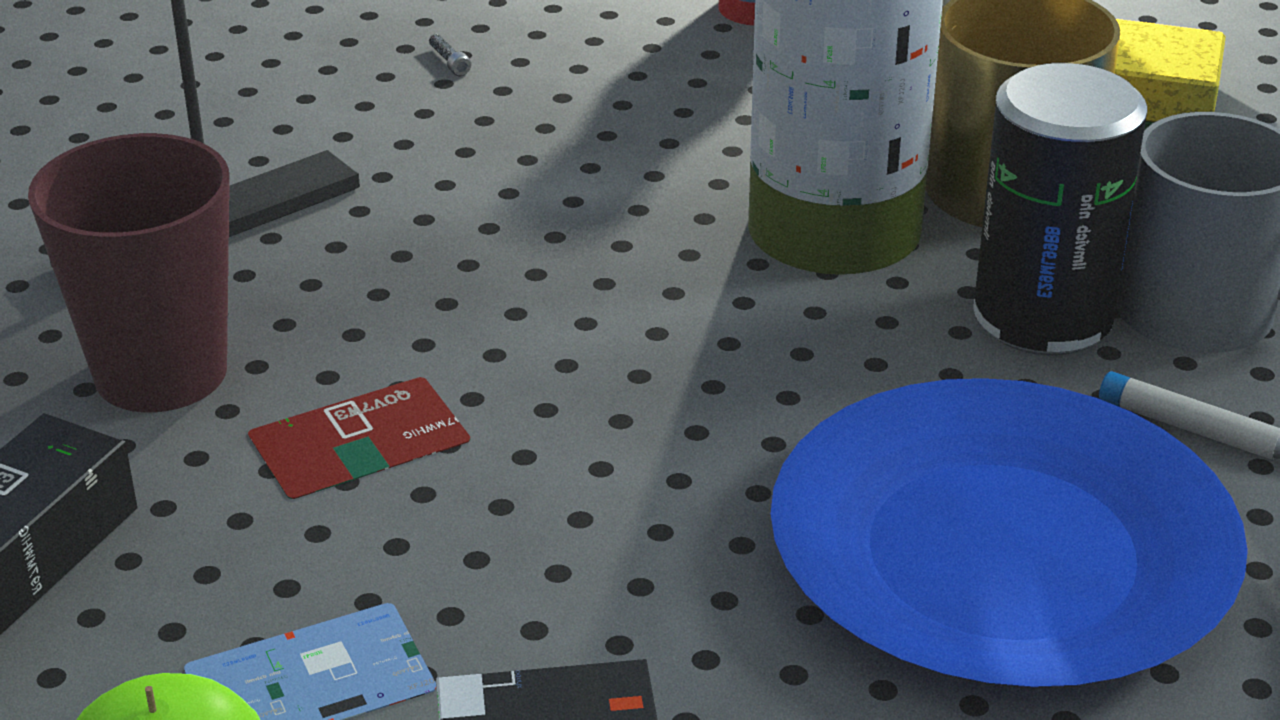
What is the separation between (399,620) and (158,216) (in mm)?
245

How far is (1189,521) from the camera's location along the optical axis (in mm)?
875

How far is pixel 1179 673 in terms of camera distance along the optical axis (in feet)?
2.699

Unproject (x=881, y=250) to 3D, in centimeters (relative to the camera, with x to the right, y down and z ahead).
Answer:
(11.9, -5.4, 104.4)

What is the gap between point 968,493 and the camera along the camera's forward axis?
0.904 metres

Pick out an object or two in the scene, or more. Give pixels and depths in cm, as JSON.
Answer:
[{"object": "card", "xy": [325, 668], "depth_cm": 82.5}, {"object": "plate", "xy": [1009, 532], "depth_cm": 88.4}]

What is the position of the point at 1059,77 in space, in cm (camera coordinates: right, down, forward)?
(18.8, -12.7, 95.6)

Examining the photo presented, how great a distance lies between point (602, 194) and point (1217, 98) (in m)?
0.357

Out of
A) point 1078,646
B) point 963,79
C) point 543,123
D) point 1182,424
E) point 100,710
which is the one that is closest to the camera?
point 100,710

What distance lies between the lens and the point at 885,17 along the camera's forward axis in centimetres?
96.6

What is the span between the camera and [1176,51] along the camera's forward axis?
1.160 meters

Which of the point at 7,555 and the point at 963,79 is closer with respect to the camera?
the point at 7,555

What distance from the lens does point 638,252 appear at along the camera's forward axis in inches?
41.85

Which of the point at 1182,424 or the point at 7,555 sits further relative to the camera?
the point at 1182,424

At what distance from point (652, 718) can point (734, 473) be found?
295mm

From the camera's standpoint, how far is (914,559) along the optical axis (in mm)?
870

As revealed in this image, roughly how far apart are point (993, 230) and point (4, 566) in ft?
1.492

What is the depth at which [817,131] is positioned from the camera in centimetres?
100.2
